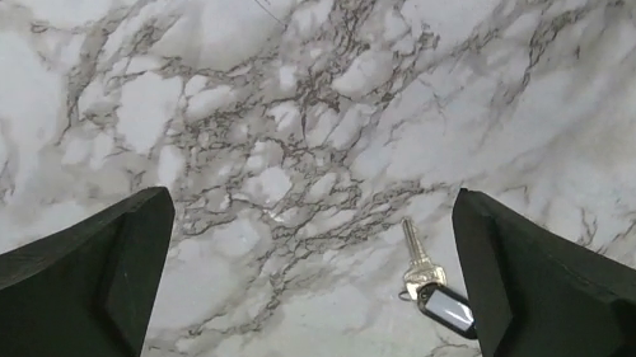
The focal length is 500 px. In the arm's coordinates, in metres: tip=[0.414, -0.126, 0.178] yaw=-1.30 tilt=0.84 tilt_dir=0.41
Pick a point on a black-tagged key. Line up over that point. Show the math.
Black-tagged key: pixel (433, 289)
Where the gripper would land: (363, 156)
Offset right in the image ≈ 0.044 m
Offset up in the image ≈ -0.084 m
Image right, in the arm's axes = (cos(yaw), sin(yaw)) = (cos(-1.30), sin(-1.30)) = (0.267, -0.964)
Image up, in the arm's axes = (-sin(yaw), cos(yaw)) = (0.964, 0.267)
Move = offset right × image right + offset up × image up = 0.044 × (0.267, -0.964) + (-0.084) × (0.964, 0.267) = (-0.069, -0.065) m
New position = tip + move = (0.414, -0.126) + (-0.069, -0.065) = (0.345, -0.191) m
Distance to move = √((-0.069)² + (-0.065)²) = 0.095 m
Already lined up (within 0.02 m)? 0.095 ≥ 0.02, so no
